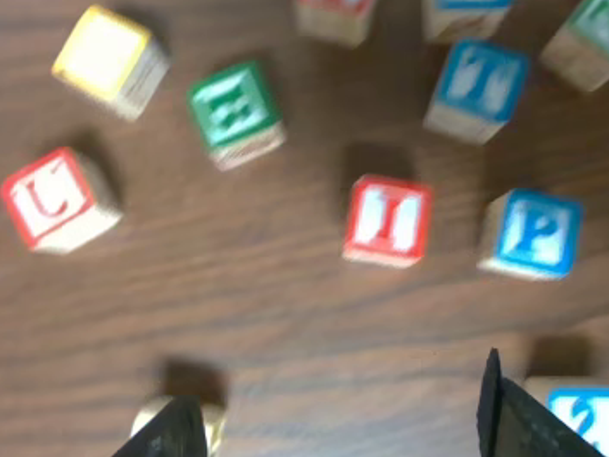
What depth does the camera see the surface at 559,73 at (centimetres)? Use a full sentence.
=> Along the camera's viewing axis, the surface at 559,73 is 25.4 centimetres out.
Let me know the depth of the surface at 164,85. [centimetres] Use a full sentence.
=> The surface at 164,85 appears at a camera distance of 26.5 centimetres.
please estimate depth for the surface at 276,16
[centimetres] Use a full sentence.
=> The surface at 276,16 lies at roughly 26.6 centimetres from the camera.
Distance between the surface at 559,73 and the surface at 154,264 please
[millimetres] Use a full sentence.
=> Measured in 3D, the distance from the surface at 559,73 to the surface at 154,264 is 206 millimetres.
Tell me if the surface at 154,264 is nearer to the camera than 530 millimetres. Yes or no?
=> Yes
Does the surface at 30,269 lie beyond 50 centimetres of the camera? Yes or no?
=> No
